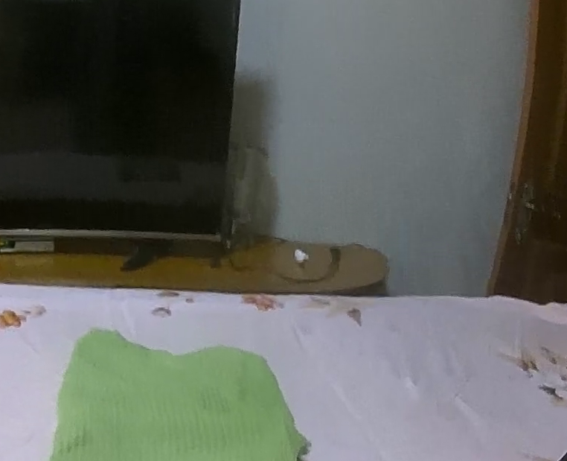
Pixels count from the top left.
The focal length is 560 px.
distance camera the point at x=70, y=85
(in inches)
About 44.1in

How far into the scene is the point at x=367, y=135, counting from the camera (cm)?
About 162.1cm

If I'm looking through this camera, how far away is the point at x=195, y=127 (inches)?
About 48.1in

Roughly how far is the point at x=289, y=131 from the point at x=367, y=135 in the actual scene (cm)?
About 23.8cm

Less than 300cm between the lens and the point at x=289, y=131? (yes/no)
Yes

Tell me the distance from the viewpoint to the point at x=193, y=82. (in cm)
About 119.4cm

